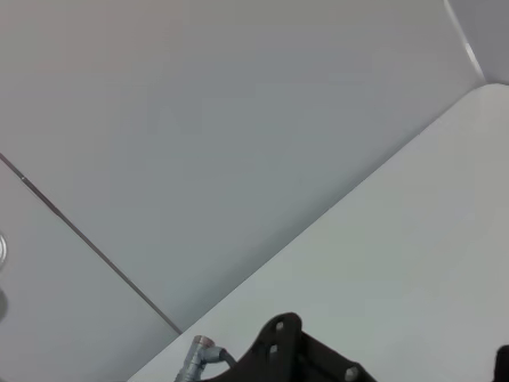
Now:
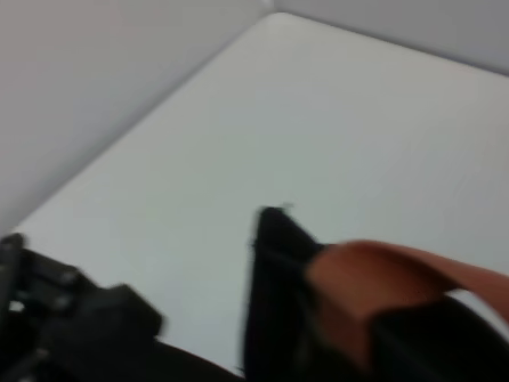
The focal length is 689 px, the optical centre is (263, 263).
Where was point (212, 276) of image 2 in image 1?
[434, 349]
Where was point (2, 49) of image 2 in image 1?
[239, 126]
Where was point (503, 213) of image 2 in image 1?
out of view
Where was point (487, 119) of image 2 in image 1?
out of view
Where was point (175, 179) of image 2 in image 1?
[393, 247]
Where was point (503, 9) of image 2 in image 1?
out of view
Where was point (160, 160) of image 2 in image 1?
[378, 227]
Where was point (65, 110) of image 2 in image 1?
[289, 179]
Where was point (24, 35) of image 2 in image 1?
[258, 113]
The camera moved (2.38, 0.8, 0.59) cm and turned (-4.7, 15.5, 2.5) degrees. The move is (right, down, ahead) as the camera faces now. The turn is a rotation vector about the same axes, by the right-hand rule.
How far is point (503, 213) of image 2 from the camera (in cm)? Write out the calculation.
In image 1: out of view, so can't triangulate
Estimated depth ≈ 44.4 cm
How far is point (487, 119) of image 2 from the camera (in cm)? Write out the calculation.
In image 1: out of view, so can't triangulate
Estimated depth ≈ 50.2 cm
